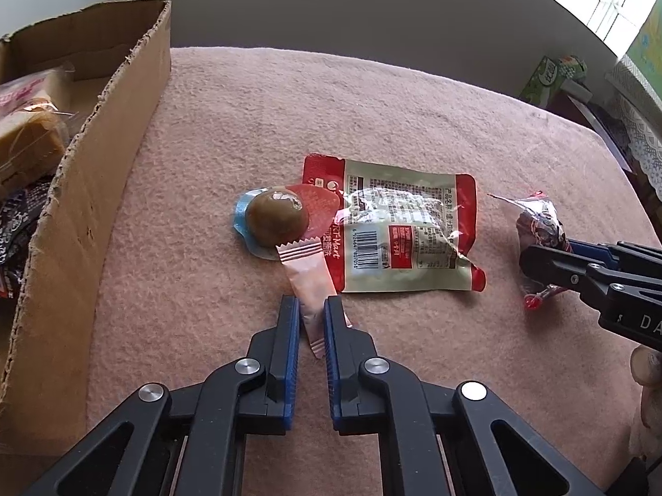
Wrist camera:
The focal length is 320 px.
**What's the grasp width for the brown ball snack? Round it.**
About 3 centimeters, judging by the image.

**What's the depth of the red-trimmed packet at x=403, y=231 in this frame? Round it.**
About 15 centimeters from the camera.

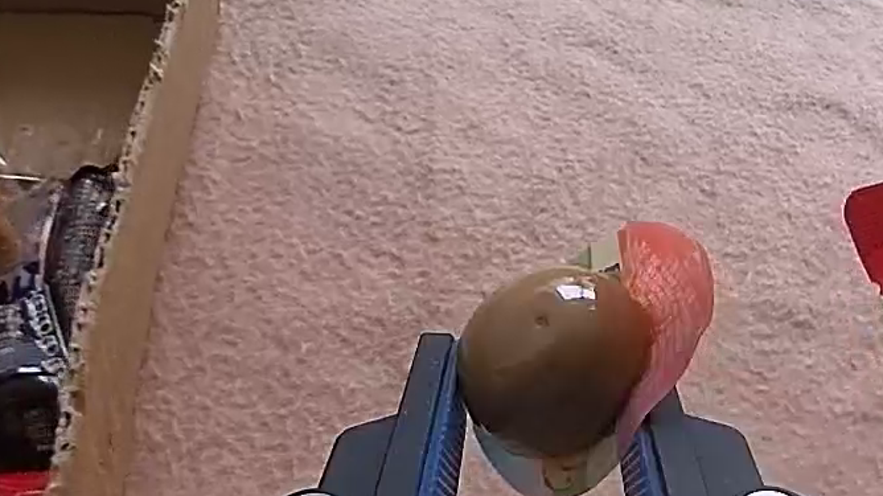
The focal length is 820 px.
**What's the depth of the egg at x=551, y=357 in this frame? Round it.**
About 11 centimeters from the camera.

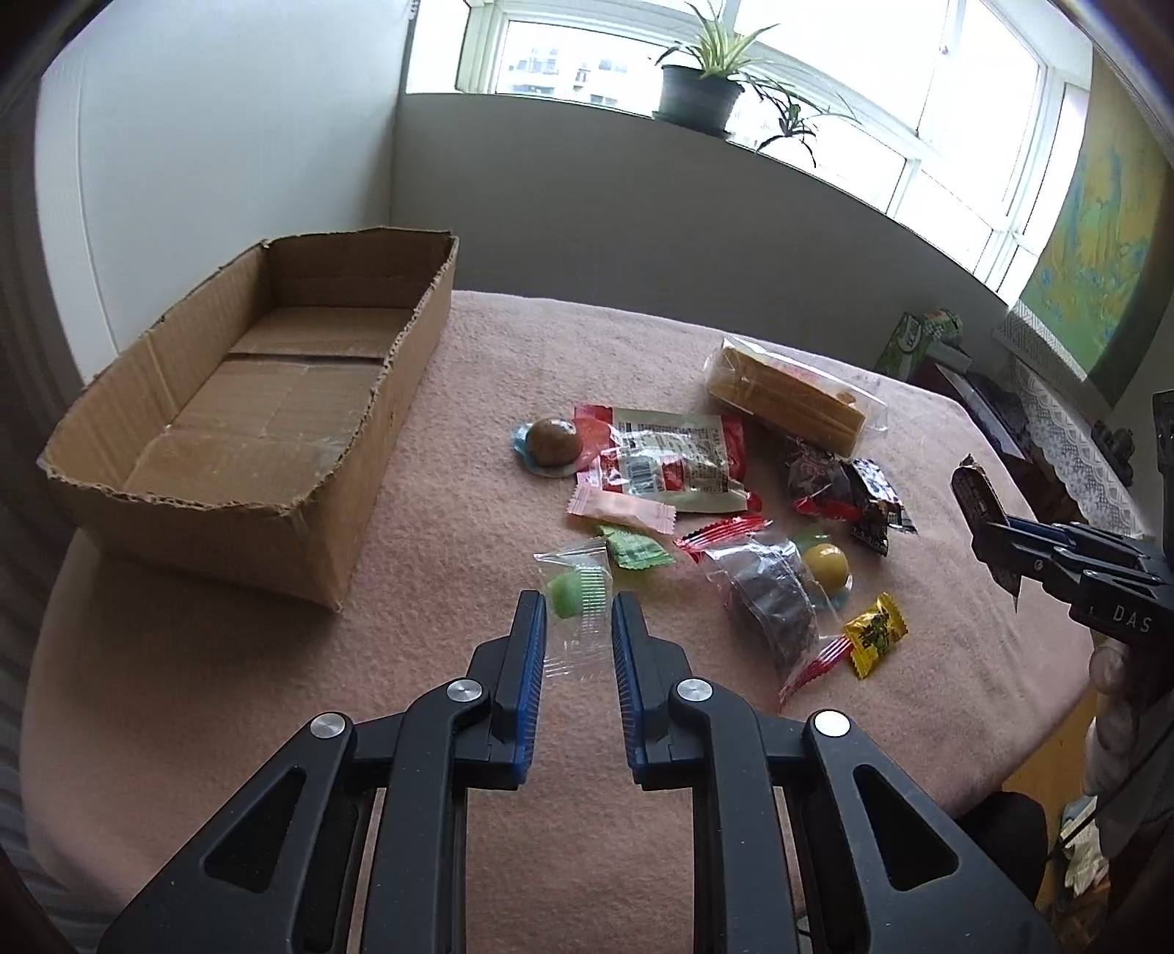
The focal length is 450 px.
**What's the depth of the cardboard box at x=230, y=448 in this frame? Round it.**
About 19 centimeters from the camera.

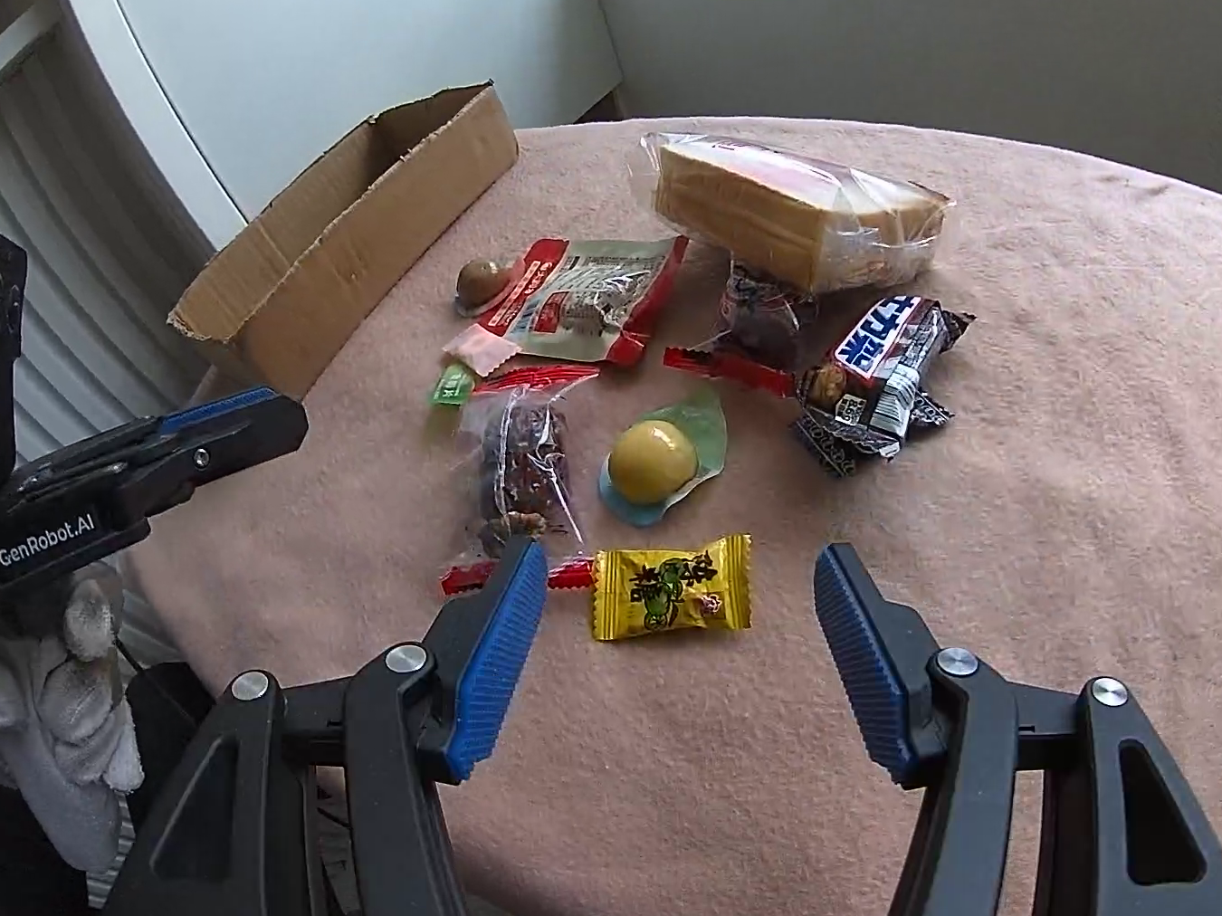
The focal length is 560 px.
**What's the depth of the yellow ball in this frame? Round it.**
About 17 centimeters from the camera.

